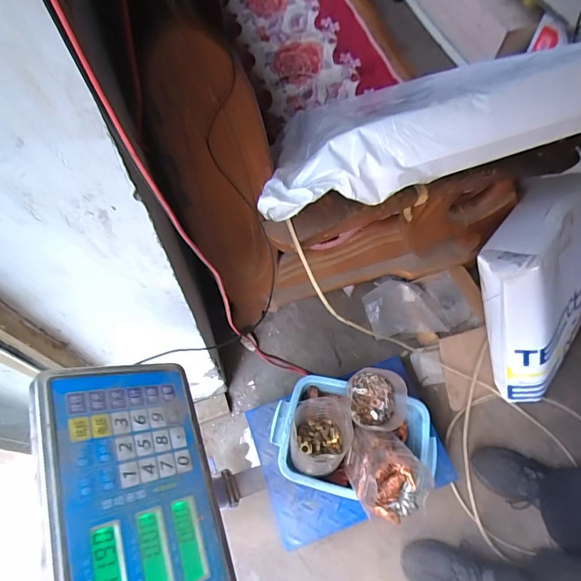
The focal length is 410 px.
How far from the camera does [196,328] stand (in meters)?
0.617

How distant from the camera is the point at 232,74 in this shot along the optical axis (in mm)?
461

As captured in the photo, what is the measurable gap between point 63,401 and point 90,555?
12.0 cm

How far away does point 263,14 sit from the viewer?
1106 millimetres

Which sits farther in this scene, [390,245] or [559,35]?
[559,35]

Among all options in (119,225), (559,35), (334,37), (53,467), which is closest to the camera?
(53,467)

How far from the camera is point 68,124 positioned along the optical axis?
0.280 meters

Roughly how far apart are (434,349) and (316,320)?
305 millimetres

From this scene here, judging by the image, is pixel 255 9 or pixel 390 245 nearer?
pixel 390 245

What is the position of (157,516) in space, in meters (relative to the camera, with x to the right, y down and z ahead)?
(-0.115, 0.195, 0.353)

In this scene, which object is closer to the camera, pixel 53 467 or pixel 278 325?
pixel 53 467

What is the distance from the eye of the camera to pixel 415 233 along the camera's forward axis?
2.781ft

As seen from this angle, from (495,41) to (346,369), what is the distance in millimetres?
1226

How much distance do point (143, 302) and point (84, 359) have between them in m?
0.162

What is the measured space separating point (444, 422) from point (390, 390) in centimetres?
36.0

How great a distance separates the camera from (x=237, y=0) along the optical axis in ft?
3.676

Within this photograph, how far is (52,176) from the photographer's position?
31.1 centimetres

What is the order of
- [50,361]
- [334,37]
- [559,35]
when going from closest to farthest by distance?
1. [50,361]
2. [334,37]
3. [559,35]

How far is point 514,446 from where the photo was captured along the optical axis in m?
0.963

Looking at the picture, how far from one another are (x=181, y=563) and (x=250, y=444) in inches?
24.20

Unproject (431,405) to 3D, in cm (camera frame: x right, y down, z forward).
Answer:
(35.7, 29.2, 103.6)

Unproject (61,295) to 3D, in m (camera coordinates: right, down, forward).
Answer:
(-0.250, 0.006, 0.445)

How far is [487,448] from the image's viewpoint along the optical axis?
3.119 ft
